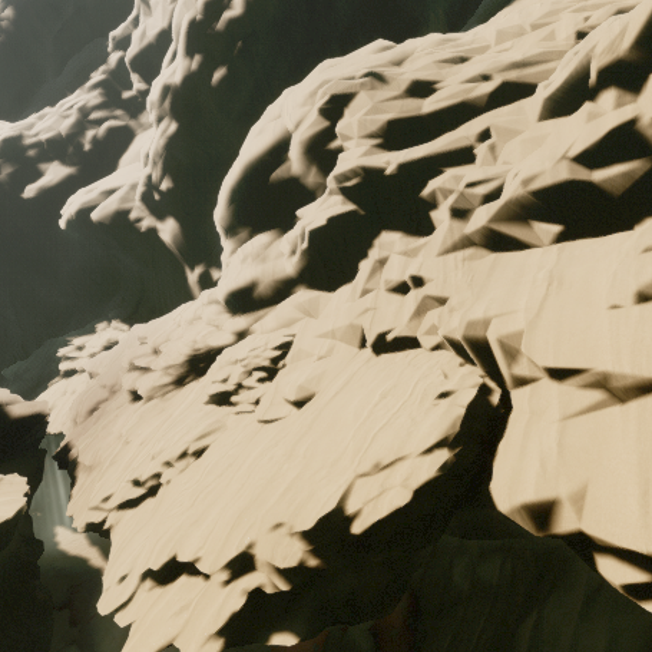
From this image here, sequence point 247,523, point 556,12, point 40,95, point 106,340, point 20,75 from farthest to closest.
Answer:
point 20,75 > point 40,95 > point 106,340 > point 556,12 > point 247,523

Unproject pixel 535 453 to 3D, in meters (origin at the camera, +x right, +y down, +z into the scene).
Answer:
(4.10, 2.48, 8.62)

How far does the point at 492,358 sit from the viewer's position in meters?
11.1

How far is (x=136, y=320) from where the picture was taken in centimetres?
4770

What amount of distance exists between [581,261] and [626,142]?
11.3ft

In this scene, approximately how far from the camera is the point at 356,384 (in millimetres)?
14843

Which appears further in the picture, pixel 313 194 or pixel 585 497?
pixel 313 194

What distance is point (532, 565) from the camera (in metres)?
14.2

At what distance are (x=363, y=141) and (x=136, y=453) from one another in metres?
16.4

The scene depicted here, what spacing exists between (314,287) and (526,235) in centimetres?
1057

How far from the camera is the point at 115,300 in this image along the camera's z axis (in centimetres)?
5020

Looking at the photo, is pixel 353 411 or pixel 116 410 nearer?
pixel 353 411

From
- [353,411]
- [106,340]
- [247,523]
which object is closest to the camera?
[247,523]

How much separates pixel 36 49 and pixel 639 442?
97139 mm

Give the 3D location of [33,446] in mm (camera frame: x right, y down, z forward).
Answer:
(-16656, 6892, 28776)

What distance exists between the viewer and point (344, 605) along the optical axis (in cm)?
1060

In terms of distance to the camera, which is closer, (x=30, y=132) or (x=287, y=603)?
(x=287, y=603)

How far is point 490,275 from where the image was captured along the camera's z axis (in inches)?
497

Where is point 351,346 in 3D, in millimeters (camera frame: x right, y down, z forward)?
(1066, 747, 17496)

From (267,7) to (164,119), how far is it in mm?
13467

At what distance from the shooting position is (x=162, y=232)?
43.3m

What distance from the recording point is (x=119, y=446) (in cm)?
2288

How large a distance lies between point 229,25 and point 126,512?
1426 inches
